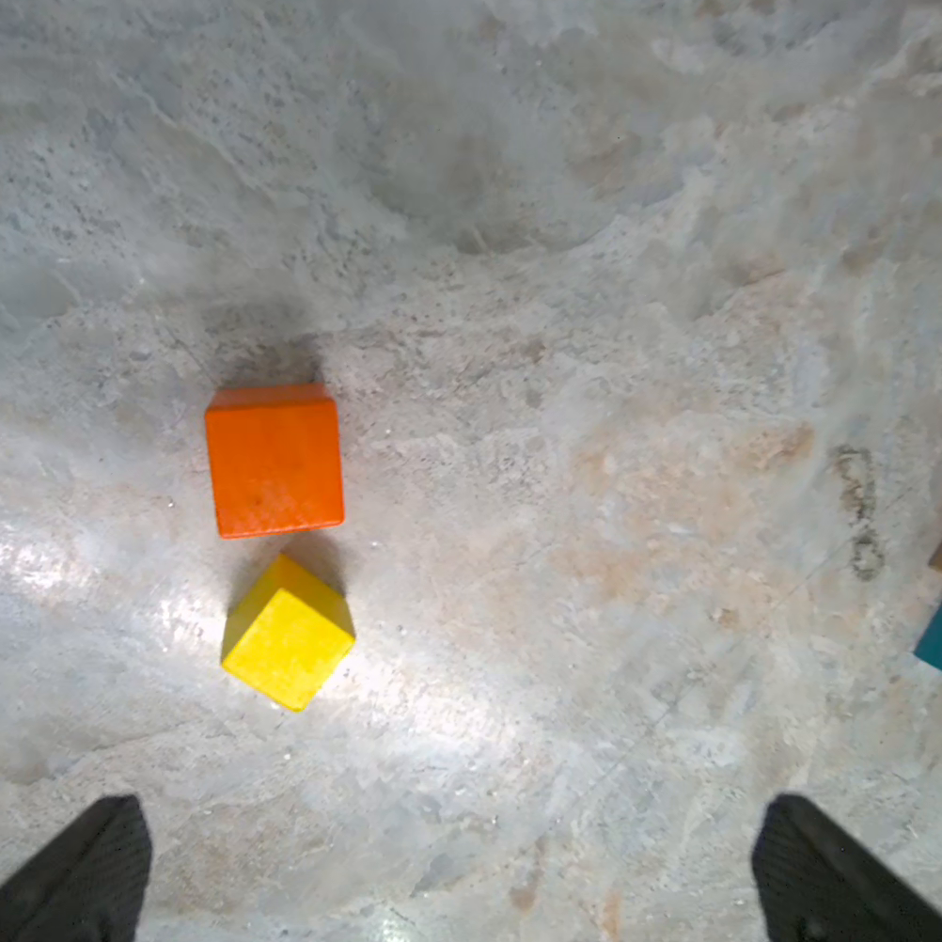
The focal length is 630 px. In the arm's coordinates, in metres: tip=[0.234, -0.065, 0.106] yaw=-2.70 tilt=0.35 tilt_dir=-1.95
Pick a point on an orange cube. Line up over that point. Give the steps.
Orange cube: at (273, 458)
Going straight down, the gripper lands at: (360, 571)
Gap right in the picture ≈ -0.022 m
Gap up in the picture ≈ 0.040 m
Picture right, in the arm's axes = (cos(yaw), sin(yaw)) = (cos(-2.70), sin(-2.70)) = (-0.904, -0.427)
Picture up, in the arm's axes = (-sin(yaw), cos(yaw)) = (0.427, -0.904)
Move = gap right · picture right + gap up · picture up = -0.022 · (-0.904, -0.427) + 0.040 · (0.427, -0.904) = (0.037, -0.027) m
Goal = tip + move = (0.234, -0.065) + (0.037, -0.027) = (0.271, -0.092) m
Length of the move = √(0.037² + (-0.027)²) = 0.046 m
Lined up before moving (within 0.02 m)? 0.046 ≥ 0.02, so no
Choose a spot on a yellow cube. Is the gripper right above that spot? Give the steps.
Yellow cube: at (286, 631)
Going straight down, the gripper lands at: (360, 571)
Gap right in the picture ≈ -0.021 m
Gap up in the picture ≈ -0.003 m
Picture right, in the arm's axes = (cos(yaw), sin(yaw)) = (cos(-2.70), sin(-2.70)) = (-0.904, -0.427)
Picture up, in the arm's axes = (-sin(yaw), cos(yaw)) = (0.427, -0.904)
Move = gap right · picture right + gap up · picture up = -0.021 · (-0.904, -0.427) + (-0.003) · (0.427, -0.904) = (0.018, 0.012) m
Goal = tip + move = (0.234, -0.065) + (0.018, 0.012) = (0.252, -0.053) m
Length of the move = √(0.018² + 0.012²) = 0.022 m
Lined up (within 0.02 m)? 0.022 ≥ 0.02, so no
